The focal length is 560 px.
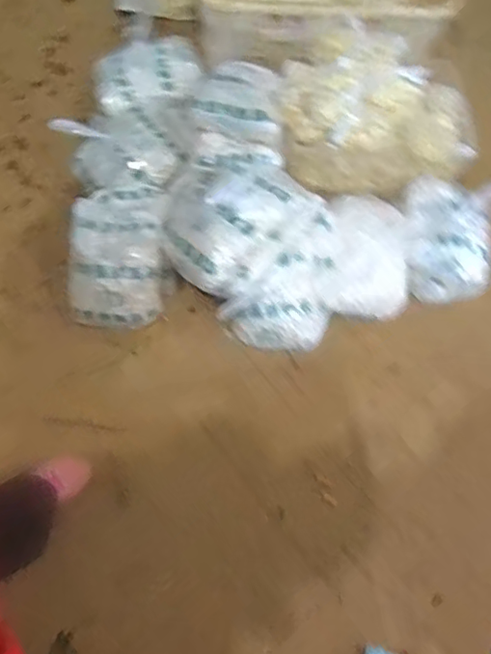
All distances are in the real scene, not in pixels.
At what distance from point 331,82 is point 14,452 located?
3.660ft

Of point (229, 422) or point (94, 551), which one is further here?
point (229, 422)

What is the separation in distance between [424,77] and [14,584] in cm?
147.4

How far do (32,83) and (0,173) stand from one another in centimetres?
34.0

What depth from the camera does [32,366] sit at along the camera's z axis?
1291 mm

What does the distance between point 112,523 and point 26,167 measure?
999 mm

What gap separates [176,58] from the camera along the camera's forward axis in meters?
1.524

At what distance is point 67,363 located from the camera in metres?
1.289

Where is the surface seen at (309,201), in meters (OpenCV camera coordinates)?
(0.144, -0.284, 1.263)

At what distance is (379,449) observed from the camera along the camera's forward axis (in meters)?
1.266

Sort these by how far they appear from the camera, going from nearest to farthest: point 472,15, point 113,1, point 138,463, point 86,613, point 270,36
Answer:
point 86,613, point 138,463, point 270,36, point 113,1, point 472,15

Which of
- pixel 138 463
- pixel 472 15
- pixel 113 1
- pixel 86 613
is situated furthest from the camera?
pixel 472 15

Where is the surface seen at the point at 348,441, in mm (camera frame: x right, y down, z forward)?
(237, 263, 1275)

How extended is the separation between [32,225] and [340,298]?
0.820m

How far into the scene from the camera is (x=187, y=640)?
1076 millimetres

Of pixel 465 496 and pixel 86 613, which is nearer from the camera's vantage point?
pixel 86 613

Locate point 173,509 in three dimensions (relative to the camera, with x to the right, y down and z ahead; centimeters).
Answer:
(-15.5, 39.2, 118.4)

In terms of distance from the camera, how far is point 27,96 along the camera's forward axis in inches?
64.72

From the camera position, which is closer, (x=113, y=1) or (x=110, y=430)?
(x=110, y=430)

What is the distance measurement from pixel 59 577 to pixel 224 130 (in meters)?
1.036

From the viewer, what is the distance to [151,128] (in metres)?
1.398

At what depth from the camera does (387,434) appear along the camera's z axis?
127.4 centimetres

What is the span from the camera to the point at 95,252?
1.254 metres
